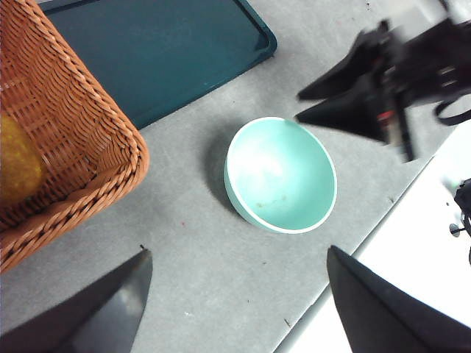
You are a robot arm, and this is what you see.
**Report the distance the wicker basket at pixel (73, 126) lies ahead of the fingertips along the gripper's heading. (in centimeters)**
To be level with the wicker basket at pixel (73, 126), the gripper must still advance 18.7 centimeters.

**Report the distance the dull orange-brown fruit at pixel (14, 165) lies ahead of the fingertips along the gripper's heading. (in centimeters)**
To be level with the dull orange-brown fruit at pixel (14, 165), the gripper must still advance 12.2 centimeters.

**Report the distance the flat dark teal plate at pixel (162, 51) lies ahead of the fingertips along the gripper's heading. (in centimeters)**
To be level with the flat dark teal plate at pixel (162, 51), the gripper must still advance 30.2 centimeters.

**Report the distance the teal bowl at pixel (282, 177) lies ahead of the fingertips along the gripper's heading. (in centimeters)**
To be level with the teal bowl at pixel (282, 177), the gripper must still advance 26.0 centimeters.

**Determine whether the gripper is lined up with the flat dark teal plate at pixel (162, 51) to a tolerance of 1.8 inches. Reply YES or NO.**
NO

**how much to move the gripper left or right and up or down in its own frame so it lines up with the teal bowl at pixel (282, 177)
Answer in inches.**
The in-plane displacement from the gripper axis to the teal bowl at pixel (282, 177) amounts to 1.9 inches to the right and 2.6 inches down.

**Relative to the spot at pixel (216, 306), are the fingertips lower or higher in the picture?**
The fingertips are higher in the picture.

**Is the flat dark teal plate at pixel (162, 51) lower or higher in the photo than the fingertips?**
The flat dark teal plate at pixel (162, 51) is higher in the photo.

